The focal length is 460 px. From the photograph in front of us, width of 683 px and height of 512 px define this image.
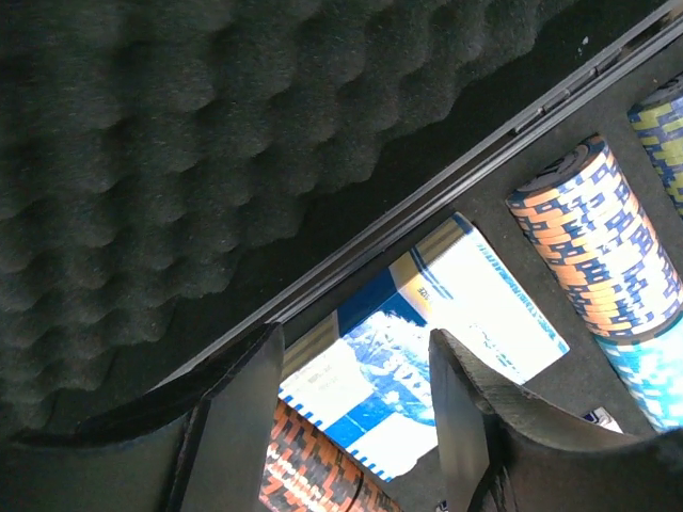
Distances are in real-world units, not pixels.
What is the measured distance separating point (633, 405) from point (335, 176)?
165 mm

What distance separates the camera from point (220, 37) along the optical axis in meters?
0.105

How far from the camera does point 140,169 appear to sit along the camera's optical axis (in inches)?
4.90

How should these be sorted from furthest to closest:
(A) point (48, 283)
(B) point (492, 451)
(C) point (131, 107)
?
(A) point (48, 283), (C) point (131, 107), (B) point (492, 451)

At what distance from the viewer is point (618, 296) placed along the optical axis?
0.158 meters

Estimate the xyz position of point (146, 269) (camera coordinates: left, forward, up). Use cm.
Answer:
(6.3, 15.6, -0.4)

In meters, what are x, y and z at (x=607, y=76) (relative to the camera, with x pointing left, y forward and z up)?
(-0.090, 0.147, 0.061)

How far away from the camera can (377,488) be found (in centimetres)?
20.5

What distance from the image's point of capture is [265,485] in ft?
0.604

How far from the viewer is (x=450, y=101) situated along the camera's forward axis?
151mm

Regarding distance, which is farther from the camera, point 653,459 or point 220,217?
point 220,217

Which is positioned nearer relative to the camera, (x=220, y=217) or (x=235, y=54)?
(x=235, y=54)

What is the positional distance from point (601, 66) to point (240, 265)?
14.3 centimetres

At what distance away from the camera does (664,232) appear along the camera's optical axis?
16.6 centimetres

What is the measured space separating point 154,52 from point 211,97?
15 millimetres

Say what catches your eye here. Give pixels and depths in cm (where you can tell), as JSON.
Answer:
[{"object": "card box", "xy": [422, 341]}, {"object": "lid foam", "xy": [133, 139], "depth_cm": 11.7}]

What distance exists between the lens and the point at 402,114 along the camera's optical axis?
0.493 ft

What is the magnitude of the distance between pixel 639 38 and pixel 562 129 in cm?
3.8
